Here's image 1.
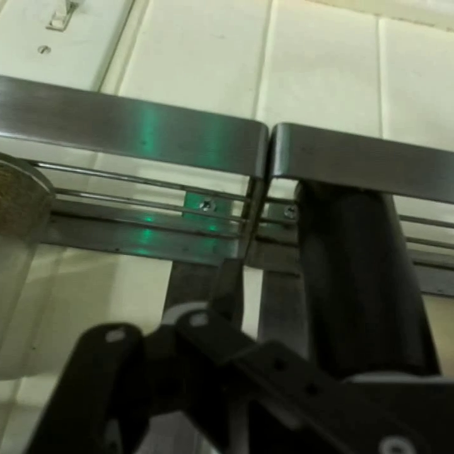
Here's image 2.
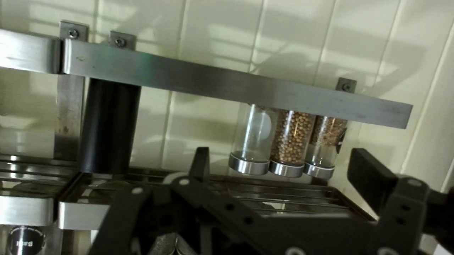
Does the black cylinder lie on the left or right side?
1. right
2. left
2
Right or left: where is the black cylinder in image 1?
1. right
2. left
1
